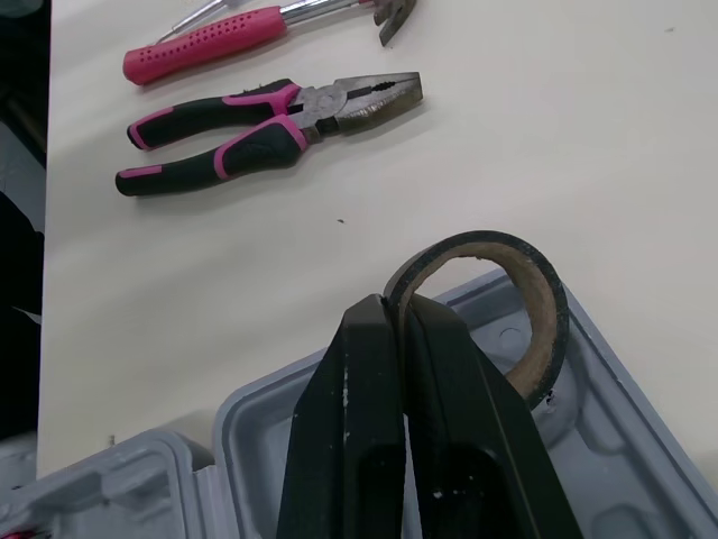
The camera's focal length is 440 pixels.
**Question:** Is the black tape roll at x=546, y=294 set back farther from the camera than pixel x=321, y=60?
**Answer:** No

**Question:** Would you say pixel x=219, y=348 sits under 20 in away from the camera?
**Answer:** Yes

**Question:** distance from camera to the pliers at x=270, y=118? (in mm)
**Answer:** 209 mm

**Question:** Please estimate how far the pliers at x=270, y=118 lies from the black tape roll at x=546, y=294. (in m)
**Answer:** 0.165 m

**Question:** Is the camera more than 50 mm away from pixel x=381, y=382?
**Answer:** Yes

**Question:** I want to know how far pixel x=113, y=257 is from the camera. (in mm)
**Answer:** 210 mm

